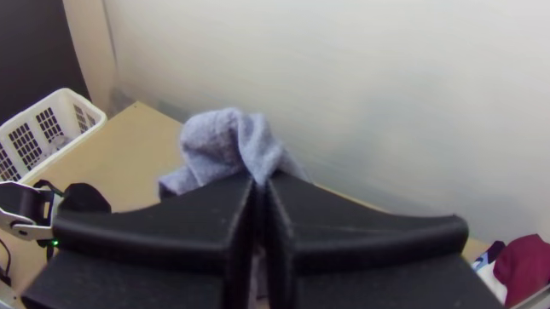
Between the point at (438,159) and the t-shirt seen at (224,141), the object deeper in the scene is the point at (438,159).
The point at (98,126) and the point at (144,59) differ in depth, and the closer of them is the point at (98,126).
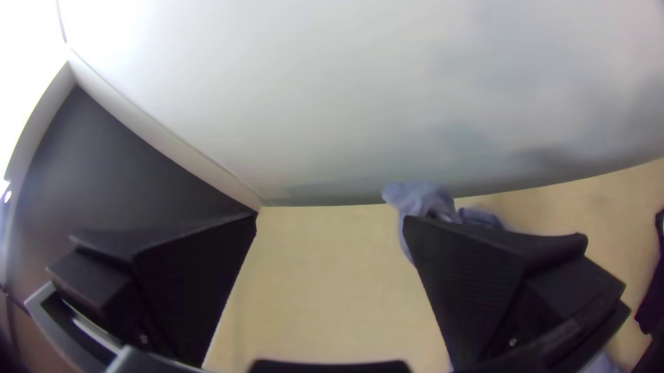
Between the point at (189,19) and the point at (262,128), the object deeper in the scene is the point at (262,128).
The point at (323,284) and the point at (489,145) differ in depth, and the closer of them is the point at (489,145).
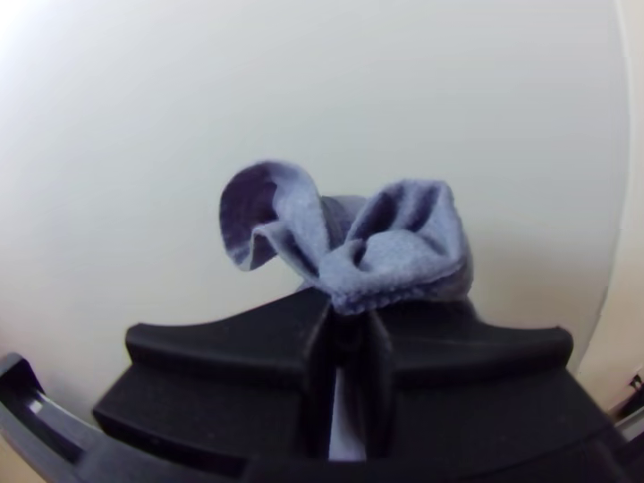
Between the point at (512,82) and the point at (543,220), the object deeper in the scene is the point at (543,220).
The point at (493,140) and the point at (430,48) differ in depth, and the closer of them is the point at (430,48).
